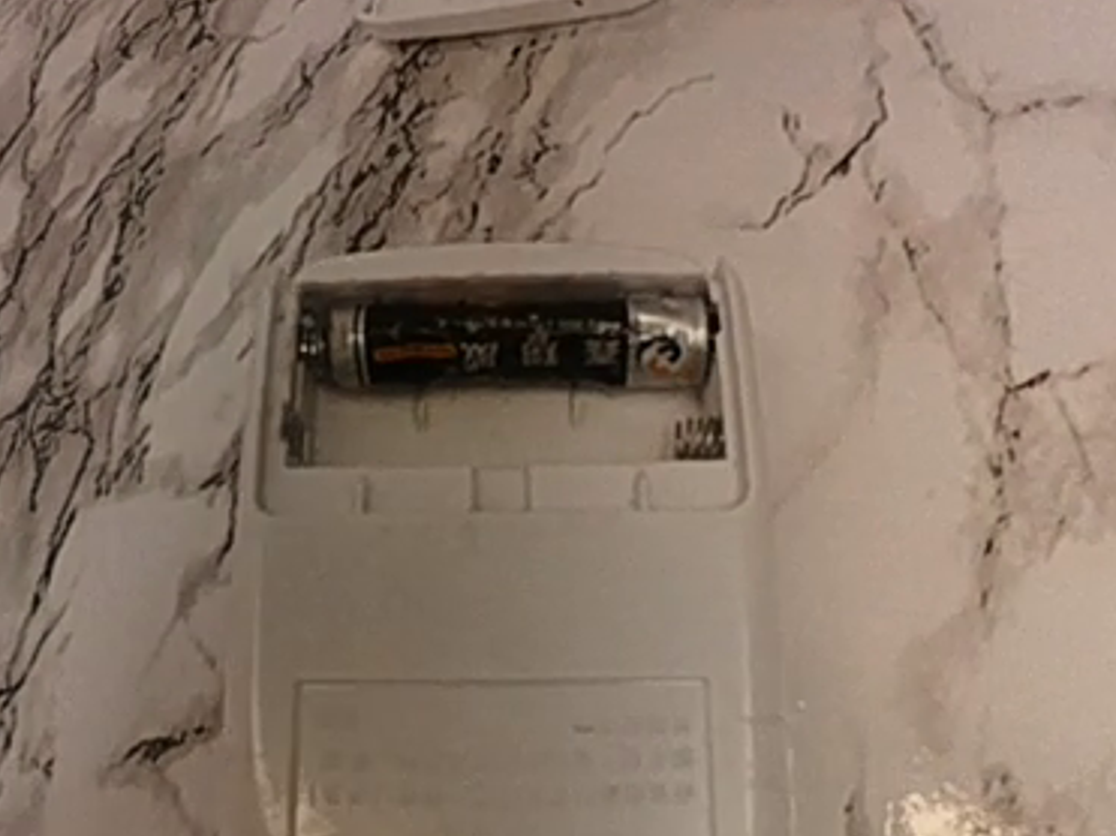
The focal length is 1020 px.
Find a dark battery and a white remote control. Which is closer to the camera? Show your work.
Dark battery: pixel (500, 341), depth: about 11.1 cm
White remote control: pixel (500, 759), depth: about 8.8 cm
Depths: 8.8 < 11.1
Closer to the camera: white remote control
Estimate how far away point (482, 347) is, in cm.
11.1
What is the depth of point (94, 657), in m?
0.138
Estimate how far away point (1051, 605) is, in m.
0.101
